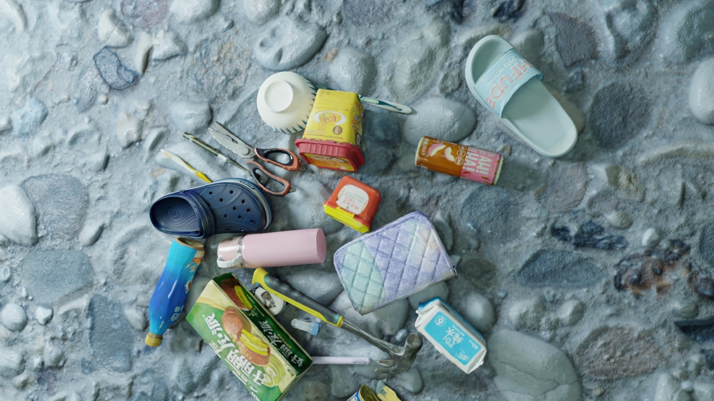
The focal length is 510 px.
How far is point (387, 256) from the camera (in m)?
0.875
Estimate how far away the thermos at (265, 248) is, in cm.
95.4
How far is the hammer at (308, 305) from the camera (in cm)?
91.6
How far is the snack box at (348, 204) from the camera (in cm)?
92.7
